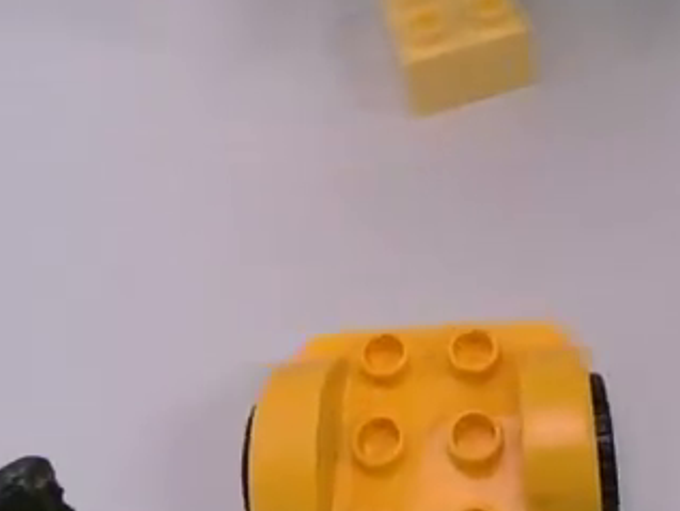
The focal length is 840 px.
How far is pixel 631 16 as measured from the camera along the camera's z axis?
22.1 centimetres

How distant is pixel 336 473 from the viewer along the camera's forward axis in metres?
0.143

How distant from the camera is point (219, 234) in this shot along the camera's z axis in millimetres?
208

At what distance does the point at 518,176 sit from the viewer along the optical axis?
19.8 cm

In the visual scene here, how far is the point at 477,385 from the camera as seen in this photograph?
0.478 feet

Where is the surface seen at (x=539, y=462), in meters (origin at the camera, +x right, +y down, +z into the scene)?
(0.031, 0.032, 0.126)

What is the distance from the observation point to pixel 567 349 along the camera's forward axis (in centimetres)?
13.9

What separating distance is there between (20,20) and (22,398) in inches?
5.59

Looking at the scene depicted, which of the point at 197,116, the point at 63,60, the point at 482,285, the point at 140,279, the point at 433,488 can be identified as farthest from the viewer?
the point at 63,60

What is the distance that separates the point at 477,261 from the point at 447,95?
5.0 cm

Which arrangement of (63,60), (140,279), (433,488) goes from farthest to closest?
1. (63,60)
2. (140,279)
3. (433,488)

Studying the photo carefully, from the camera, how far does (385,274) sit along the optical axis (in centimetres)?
19.0

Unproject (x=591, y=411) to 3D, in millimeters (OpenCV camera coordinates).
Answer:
(39, 25, 128)

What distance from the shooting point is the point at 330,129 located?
220 mm

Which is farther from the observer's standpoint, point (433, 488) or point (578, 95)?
point (578, 95)

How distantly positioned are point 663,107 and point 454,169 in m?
0.056

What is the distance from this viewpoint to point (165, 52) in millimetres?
255

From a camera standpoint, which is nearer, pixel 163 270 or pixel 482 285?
pixel 482 285

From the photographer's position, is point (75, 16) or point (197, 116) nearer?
point (197, 116)

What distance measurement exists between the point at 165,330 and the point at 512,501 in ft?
0.307

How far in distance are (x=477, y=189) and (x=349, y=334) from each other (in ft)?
0.189

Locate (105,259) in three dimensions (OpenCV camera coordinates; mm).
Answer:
(-56, 1, 211)
